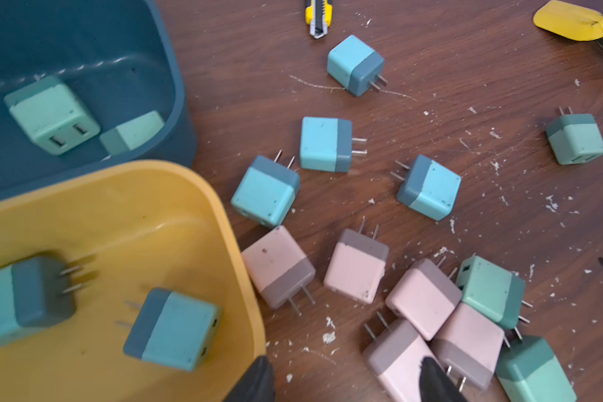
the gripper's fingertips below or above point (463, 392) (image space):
above
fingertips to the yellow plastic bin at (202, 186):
13.2 cm
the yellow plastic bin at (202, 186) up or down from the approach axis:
up
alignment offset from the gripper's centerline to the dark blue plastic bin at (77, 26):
22.5 cm to the left; 11.2 cm up
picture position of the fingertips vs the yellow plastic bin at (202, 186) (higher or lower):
lower
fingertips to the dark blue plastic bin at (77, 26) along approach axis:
21.1 cm
